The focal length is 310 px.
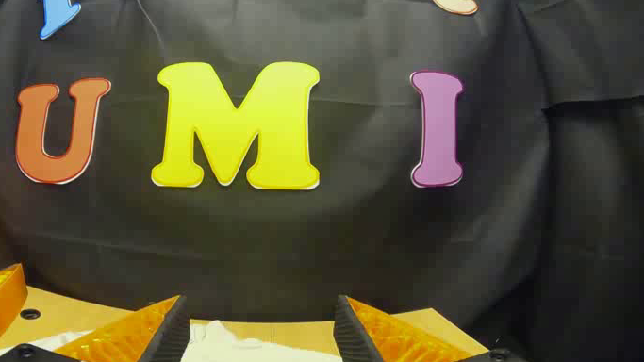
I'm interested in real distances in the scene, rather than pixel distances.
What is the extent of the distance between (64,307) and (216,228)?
45.3 centimetres

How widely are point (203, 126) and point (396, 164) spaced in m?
0.423

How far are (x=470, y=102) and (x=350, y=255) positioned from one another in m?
0.528

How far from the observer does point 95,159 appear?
1.760 ft

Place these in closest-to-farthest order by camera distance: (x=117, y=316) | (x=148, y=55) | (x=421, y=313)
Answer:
(x=117, y=316) → (x=148, y=55) → (x=421, y=313)

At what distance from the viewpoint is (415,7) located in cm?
69.3

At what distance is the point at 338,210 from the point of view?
629mm

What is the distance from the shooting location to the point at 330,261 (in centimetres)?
63.4

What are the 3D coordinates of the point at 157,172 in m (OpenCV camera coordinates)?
(-0.341, -0.019, 0.567)

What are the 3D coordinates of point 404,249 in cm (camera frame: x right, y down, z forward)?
(19.6, 17.6, 66.7)

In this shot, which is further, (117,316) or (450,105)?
(450,105)

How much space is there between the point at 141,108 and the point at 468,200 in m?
0.805

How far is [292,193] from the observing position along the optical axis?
61.2 cm

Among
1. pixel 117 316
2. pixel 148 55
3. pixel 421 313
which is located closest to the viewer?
pixel 117 316

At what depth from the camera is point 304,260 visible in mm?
623

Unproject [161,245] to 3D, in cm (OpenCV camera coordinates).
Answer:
(-33.7, 16.1, 57.0)

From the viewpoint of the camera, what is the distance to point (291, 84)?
0.611 m

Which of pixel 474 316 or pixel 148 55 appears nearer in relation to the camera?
pixel 148 55

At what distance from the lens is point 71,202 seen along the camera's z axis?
1.716ft

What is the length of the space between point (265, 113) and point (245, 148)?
0.302ft

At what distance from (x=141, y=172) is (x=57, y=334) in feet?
1.480

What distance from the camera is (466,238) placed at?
0.698 meters
